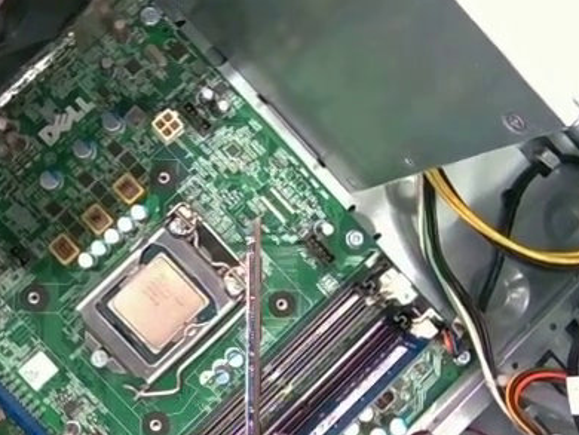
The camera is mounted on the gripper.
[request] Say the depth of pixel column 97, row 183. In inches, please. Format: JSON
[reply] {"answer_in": 9.7}
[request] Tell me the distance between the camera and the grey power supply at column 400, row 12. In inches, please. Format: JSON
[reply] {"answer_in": 5.7}
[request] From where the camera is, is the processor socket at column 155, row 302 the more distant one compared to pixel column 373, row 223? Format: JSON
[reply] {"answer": false}
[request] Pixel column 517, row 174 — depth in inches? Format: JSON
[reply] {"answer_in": 11.7}
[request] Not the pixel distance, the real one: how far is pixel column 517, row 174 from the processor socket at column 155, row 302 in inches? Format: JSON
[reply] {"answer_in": 7.2}
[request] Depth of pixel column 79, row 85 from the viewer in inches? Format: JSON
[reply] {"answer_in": 9.7}
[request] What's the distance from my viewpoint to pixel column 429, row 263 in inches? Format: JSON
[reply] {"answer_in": 10.5}
